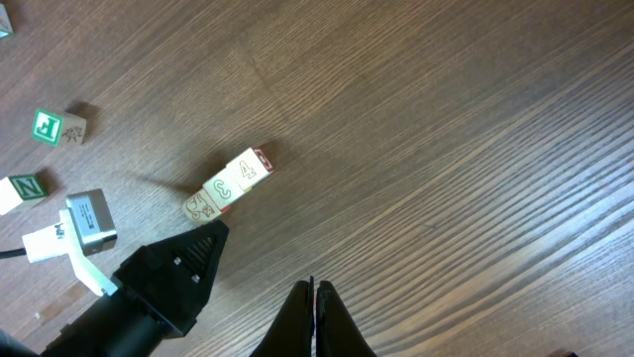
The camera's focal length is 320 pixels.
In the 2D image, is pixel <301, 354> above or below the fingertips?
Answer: Below
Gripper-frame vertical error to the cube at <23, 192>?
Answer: Down: 0.079m
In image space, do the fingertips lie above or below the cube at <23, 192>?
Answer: Below
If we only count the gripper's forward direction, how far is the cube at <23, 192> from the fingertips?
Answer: 0.218m
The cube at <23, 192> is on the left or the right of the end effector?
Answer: Left
